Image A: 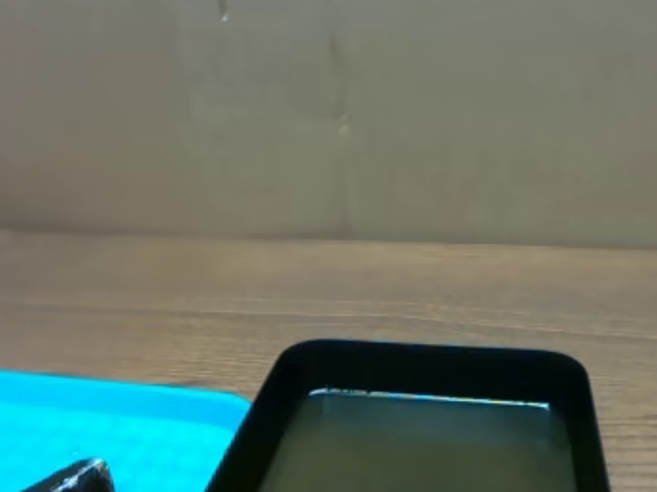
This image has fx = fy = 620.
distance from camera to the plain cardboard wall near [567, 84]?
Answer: I'd estimate 535 millimeters.
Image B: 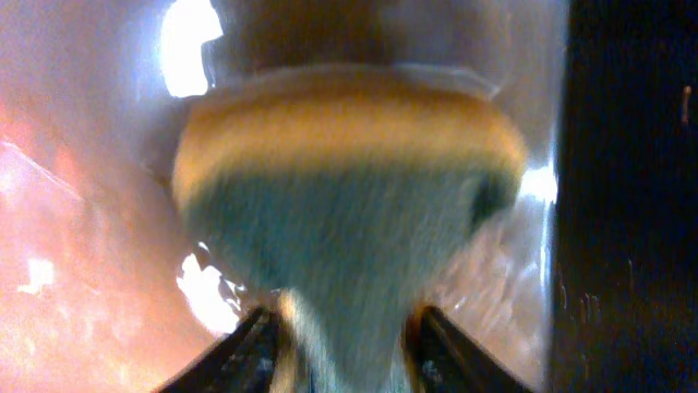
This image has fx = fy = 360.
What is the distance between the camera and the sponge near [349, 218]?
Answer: Roughly 68 millimeters.
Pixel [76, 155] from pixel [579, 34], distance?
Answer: My estimate is 107 millimeters.
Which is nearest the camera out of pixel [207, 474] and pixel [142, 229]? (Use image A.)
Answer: Pretty sure it's pixel [207, 474].
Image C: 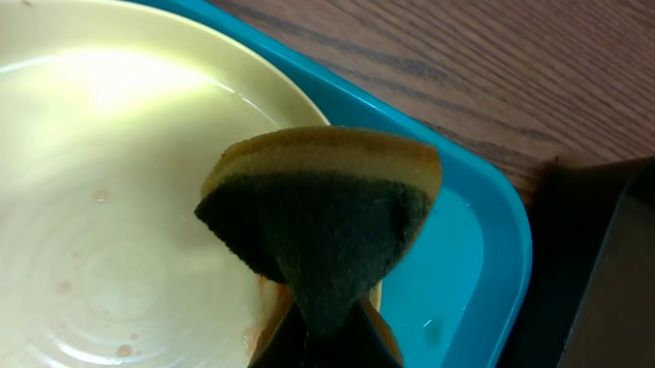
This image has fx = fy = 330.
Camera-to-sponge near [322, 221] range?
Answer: Around 69 millimeters.
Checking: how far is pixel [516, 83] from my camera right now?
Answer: It's about 161 millimeters away.
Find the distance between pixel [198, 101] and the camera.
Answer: 120 millimeters or so.
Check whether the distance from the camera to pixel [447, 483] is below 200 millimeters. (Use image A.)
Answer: No
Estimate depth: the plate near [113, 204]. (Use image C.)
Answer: Around 117 millimeters.
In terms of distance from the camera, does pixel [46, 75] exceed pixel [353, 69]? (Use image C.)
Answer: No
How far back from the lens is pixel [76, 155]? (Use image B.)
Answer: 74 millimeters, roughly.
